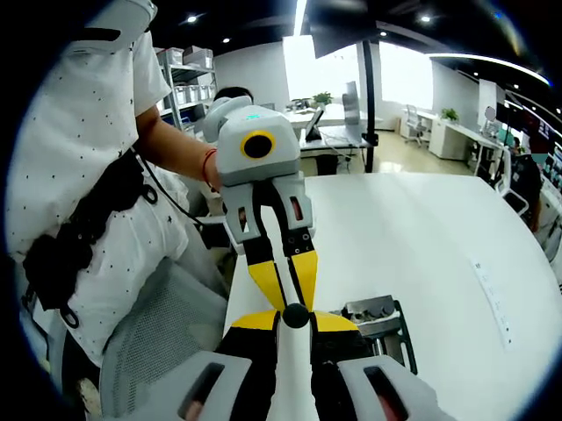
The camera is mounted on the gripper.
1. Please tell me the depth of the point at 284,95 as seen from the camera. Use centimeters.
Roughly 303.9 cm
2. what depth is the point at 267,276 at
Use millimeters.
Roughly 139 mm
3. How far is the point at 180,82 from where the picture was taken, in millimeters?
Roughly 1842 mm
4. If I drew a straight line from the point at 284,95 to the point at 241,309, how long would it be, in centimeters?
Roughly 378.5 cm
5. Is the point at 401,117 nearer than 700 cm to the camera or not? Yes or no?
Yes
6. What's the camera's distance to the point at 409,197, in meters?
Roughly 0.504 m
